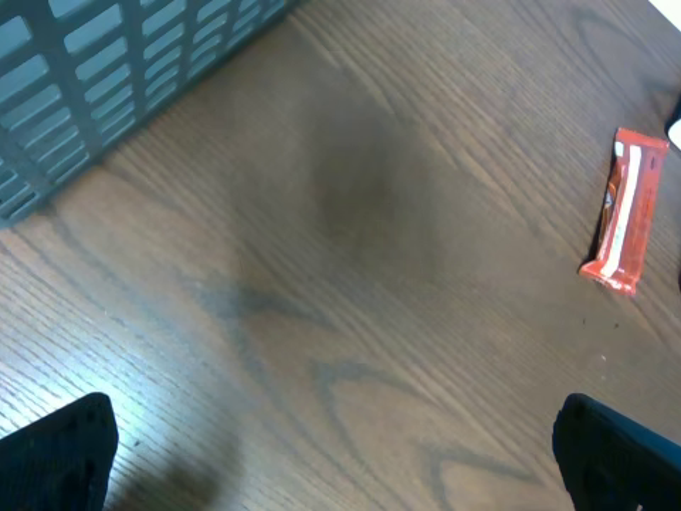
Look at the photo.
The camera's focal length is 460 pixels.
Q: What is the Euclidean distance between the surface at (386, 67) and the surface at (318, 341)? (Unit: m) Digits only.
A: 0.249
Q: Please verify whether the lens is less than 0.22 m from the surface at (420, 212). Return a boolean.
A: false
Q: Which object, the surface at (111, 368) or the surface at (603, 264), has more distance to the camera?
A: surface at (603, 264)
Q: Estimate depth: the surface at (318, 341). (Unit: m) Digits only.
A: 0.353
